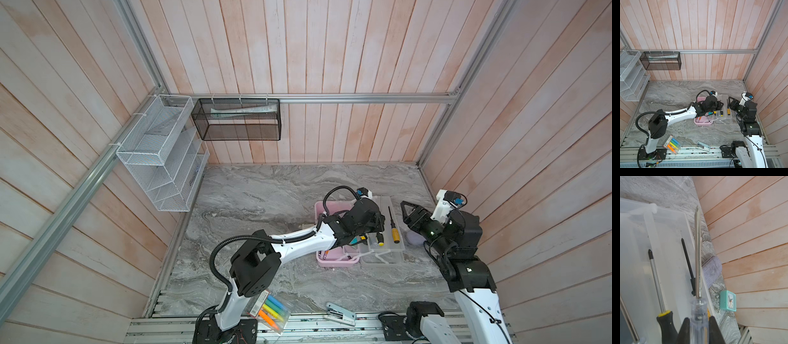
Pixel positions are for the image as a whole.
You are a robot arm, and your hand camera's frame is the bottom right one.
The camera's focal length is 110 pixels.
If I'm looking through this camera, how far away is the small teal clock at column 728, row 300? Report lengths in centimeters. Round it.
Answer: 40
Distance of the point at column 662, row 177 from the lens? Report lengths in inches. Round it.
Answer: 14
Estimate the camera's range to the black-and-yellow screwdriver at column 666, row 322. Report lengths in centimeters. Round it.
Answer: 12
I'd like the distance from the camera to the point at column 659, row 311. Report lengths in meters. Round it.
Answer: 0.14
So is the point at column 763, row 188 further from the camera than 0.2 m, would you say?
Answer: yes
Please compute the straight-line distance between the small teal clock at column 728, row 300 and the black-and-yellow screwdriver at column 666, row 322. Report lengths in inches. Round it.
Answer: 12
